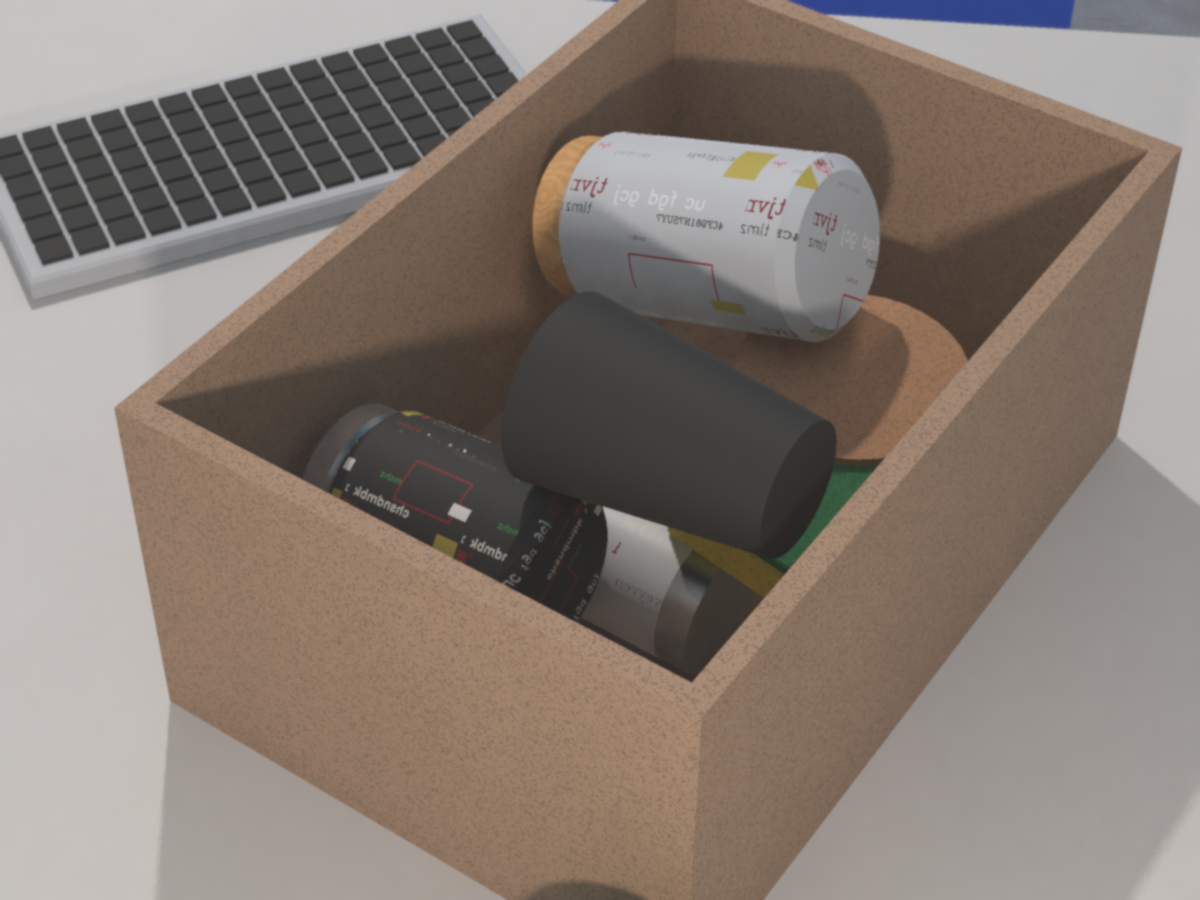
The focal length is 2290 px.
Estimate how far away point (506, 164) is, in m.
1.006
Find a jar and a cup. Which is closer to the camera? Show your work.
Jar: pixel (710, 232), depth: about 94.2 cm
Cup: pixel (663, 431), depth: about 84.0 cm
Depths: 84.0 < 94.2
Closer: cup
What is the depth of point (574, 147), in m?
1.007
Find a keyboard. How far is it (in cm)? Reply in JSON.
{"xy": [238, 154], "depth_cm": 122.1}
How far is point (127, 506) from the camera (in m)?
1.055
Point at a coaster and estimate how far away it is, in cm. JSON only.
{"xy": [861, 374], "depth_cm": 97.3}
